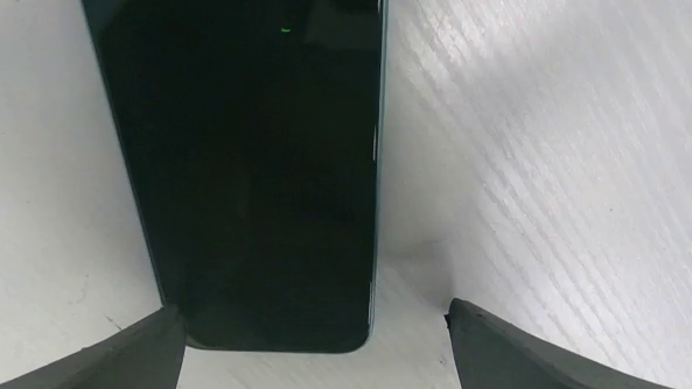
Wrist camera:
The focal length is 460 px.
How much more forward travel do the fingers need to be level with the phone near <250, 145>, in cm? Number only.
1.8

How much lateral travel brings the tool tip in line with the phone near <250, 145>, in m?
0.017 left

